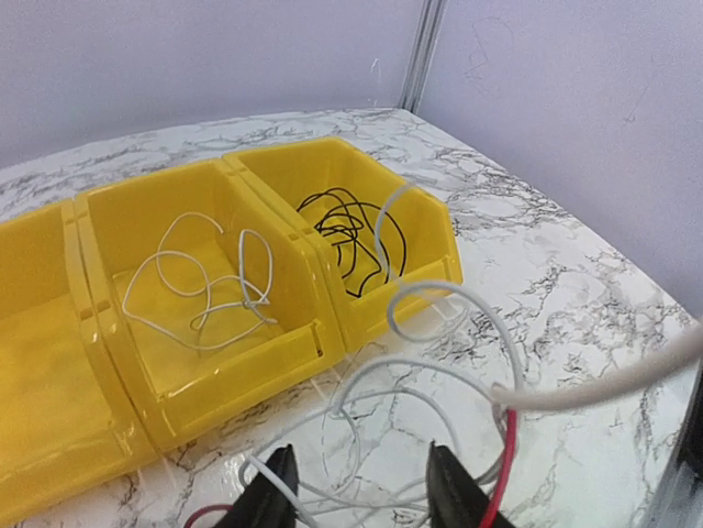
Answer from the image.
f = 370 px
Query: how far is the point at column 187, row 314 from the point at column 439, row 223 in real life
No need to be exact. Reply in plain English.
Result: Just about 20 cm.
Query: how far the point at column 266, row 176 from the point at column 554, row 106
No need to be exact. Reply in plain English.
Result: It comes to 50 cm.
Query: Find the real distance, not the image one, between the point at column 647, row 184 and the point at column 77, row 486. No need to be exact. Reply in plain English.
Result: ~69 cm
